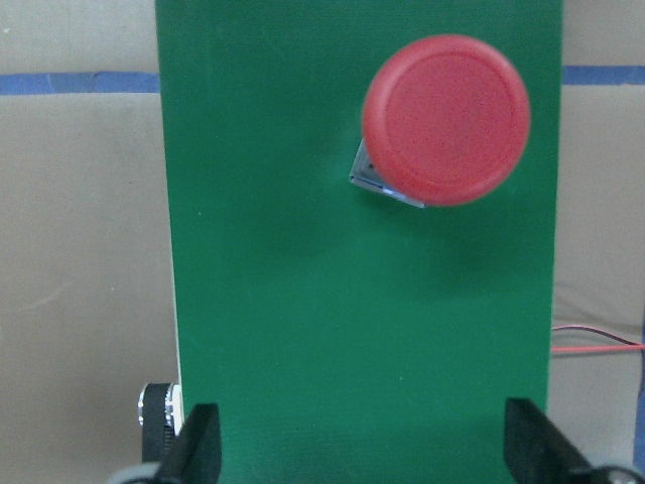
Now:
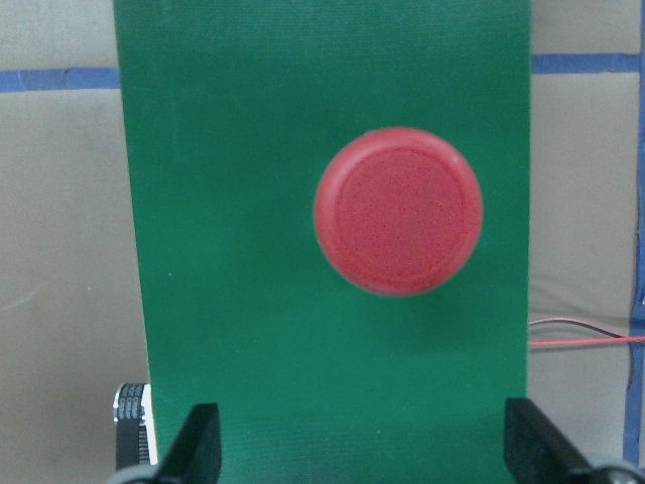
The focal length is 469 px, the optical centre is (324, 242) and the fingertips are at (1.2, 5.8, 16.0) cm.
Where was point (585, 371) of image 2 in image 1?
[598, 377]
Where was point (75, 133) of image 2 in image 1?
[103, 135]
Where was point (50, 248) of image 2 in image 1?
[76, 248]
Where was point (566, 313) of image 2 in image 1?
[582, 320]
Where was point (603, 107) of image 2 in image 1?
[622, 117]
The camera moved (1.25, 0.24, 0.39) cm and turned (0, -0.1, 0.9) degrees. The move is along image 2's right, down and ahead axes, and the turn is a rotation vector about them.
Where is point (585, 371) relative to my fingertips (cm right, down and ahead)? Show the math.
In image 1: (598, 377)
Lens distortion: small, but the point shifts too little to triangulate reliably
Estimated depth ≈ 26.8 cm
Right of the camera = (x − centre x) × depth / focal length = (585 − 324) × 26.8 / 469 = 14.9 cm
Down from the camera = (y − centre y) × depth / focal length = (371 − 242) × 26.8 / 469 = 7.4 cm
Offset = (right, down, depth) − fingertips = (14.9, 7.4, 26.8) − (1.2, 5.8, 16.0) = (13.7, 1.6, 10.8) cm
Would the fingertips close on that exact spot? no
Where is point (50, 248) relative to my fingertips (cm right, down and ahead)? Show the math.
In image 1: (76, 248)
Lens distortion: small
Corrected for the turn = (76, 248) rotated by (0, 0.1, -0.9) degrees = (77, 252)
Shift in x = 77 − 50 = 27 px
Pixels from centre = 77 − 324 = -247 px
Depth = (focal length × move right − pixels from centre × move ahead) / shift = (469 × 1.25 − (-247) × 0.39) / 27 = (586.25 − (-96.33)) / 27 = 682.58 / 27 = 25.3 cm
Right of the camera = (x − centre x) × depth / focal length = (50 − 324) × 25.3 / 469 = -14.8 cm
Down from the camera = (y − centre y) × depth / focal length = (248 − 242) × 25.3 / 469 = 0.3 cm
Offset = (right, down, depth) − fingertips = (-14.8, 0.3, 25.3) − (1.2, 5.8, 16.0) = (-16.0, -5.5, 9.3) cm
Would the fingertips close on that exact spot? no
